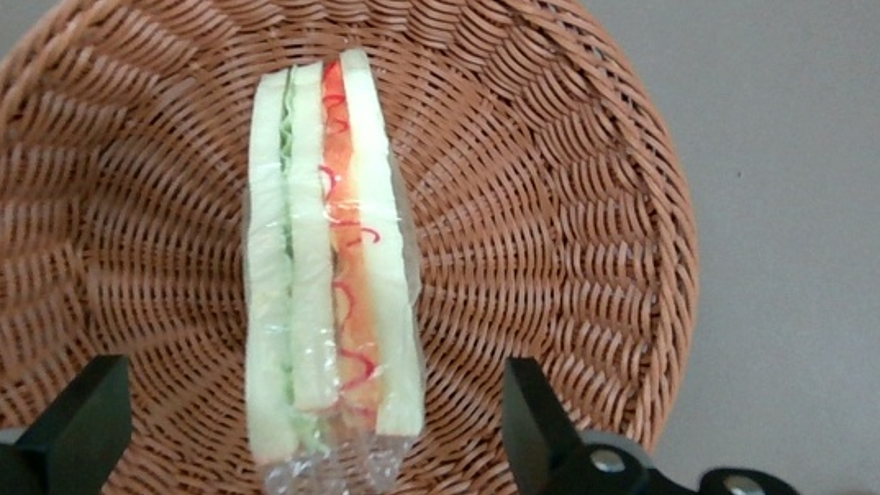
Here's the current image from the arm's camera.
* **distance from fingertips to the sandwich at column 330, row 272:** 0.031 m
